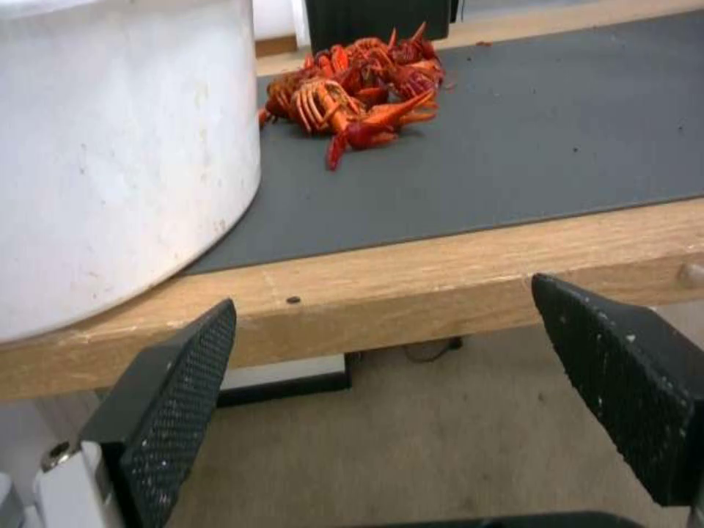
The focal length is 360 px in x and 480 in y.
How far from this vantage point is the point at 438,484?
879mm

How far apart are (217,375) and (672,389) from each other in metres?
0.11

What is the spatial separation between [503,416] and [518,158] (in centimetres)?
91.2

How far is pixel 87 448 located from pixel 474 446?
1006 millimetres

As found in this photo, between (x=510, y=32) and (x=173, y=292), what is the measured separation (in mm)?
567

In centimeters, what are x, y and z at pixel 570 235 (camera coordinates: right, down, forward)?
(10.0, -1.0, 16.0)

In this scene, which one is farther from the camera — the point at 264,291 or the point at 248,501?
the point at 248,501

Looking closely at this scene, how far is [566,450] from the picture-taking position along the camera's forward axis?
0.90 meters

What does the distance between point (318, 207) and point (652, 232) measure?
15.8 cm

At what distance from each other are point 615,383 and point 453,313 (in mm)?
72

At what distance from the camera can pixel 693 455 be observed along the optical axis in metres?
0.07

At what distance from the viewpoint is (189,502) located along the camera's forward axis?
916 mm

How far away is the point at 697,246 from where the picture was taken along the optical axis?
0.470 ft

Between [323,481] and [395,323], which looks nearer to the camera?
[395,323]

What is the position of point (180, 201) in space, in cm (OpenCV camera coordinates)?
(-7.4, -2.1, 15.5)

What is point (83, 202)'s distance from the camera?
0.13 meters

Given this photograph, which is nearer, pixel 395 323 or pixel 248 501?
pixel 395 323

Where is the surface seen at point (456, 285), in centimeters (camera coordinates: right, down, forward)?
(4.4, 0.6, 14.6)

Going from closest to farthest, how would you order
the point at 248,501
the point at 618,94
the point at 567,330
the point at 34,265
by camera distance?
the point at 567,330 → the point at 34,265 → the point at 618,94 → the point at 248,501

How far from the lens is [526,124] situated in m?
0.25

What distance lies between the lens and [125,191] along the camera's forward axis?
5.36 inches

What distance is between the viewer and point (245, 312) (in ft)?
0.49

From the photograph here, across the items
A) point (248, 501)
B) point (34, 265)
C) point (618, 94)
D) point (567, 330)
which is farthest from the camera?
point (248, 501)
